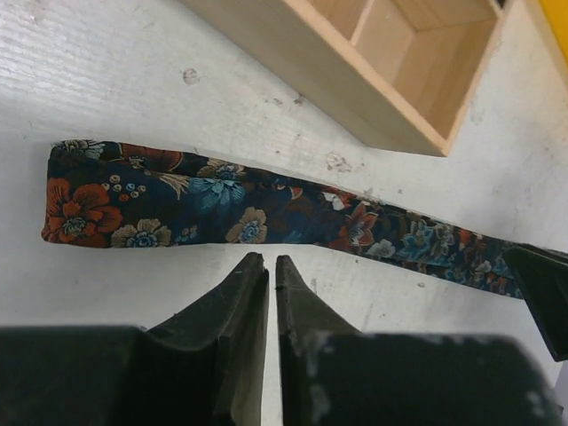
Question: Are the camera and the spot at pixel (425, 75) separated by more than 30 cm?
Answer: no

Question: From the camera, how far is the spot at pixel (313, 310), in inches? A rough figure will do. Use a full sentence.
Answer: The camera is separated from the spot at pixel (313, 310) by 3 in.

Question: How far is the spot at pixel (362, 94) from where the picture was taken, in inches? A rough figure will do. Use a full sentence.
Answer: The spot at pixel (362, 94) is at a depth of 7 in.

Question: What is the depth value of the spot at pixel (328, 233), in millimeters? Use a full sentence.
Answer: In this image, the depth of the spot at pixel (328, 233) is roughly 216 mm.

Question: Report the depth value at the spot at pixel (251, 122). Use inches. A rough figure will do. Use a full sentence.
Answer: Looking through the camera, the spot at pixel (251, 122) is about 7 in away.

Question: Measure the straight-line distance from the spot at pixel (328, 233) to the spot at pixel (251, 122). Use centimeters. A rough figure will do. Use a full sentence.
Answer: The distance separating the spot at pixel (328, 233) and the spot at pixel (251, 122) is roughly 7 cm.

